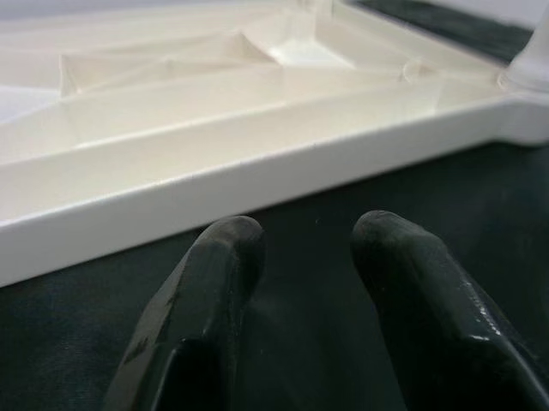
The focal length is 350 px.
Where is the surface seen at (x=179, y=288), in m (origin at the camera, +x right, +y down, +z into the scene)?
(-0.018, 0.015, 0.064)

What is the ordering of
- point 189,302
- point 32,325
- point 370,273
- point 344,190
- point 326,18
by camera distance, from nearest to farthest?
point 189,302 → point 370,273 → point 32,325 → point 344,190 → point 326,18

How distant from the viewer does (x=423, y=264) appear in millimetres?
67

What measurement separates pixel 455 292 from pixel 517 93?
193 millimetres

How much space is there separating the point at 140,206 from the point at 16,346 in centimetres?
6.0

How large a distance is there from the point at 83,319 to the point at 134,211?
0.144ft

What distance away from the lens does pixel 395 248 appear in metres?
0.07

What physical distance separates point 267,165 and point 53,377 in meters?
0.10

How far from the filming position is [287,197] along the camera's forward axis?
6.49 inches

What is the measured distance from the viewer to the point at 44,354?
115 mm

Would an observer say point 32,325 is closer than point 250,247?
No

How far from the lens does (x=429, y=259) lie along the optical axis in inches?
2.66

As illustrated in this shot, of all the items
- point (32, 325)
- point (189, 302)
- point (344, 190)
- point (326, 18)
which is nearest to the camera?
point (189, 302)

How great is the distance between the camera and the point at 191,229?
15.0cm

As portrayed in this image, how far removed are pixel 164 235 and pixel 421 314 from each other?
11.2cm

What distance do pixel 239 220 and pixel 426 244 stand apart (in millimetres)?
46

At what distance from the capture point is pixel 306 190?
0.554 ft

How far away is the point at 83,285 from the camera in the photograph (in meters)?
0.14

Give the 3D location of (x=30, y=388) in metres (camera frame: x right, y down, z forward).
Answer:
(-0.076, 0.057, 0.109)

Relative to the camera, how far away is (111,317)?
0.13 m

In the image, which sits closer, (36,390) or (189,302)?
(189,302)

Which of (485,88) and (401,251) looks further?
(485,88)

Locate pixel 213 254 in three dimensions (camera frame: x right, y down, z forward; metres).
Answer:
(-0.013, 0.010, 0.070)
